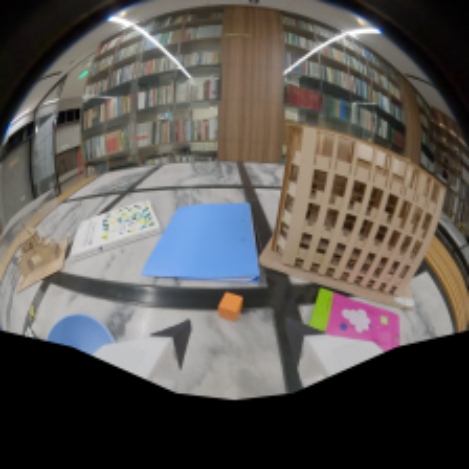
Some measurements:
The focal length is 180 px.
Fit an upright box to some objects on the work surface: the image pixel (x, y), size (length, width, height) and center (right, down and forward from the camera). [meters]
1. orange cube: [231, 304], [0.033, 0.031, 0.030], [-0.005, 0.112, 0.262] m

